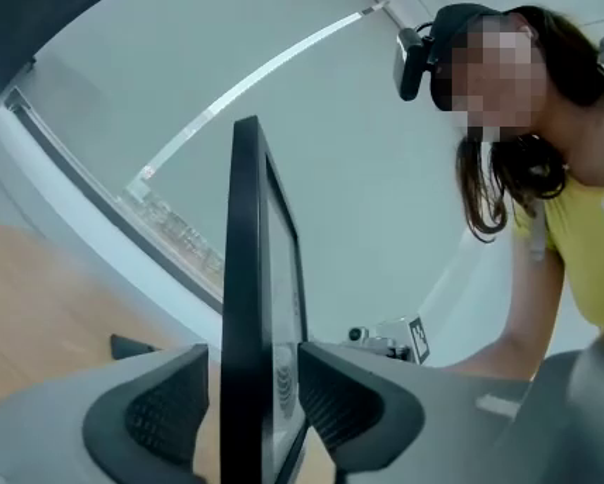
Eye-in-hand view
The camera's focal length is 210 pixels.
- is the camera less than 200 centimeters away from the spot at pixel (425, 258)
- Yes.
- Which of the two, the spot at pixel (399, 155) or the spot at pixel (285, 100), is further from the camera?
- The spot at pixel (399, 155).
- Distance of the spot at pixel (207, 175) from the lens?
- Approximately 74.1 centimeters.
- Give me the depth of the spot at pixel (194, 234).
- Approximately 75.8 centimeters.
- Taking the spot at pixel (252, 71) as the reference, how far behind it is the spot at pixel (397, 225) in depth?
- Approximately 49.4 centimeters.
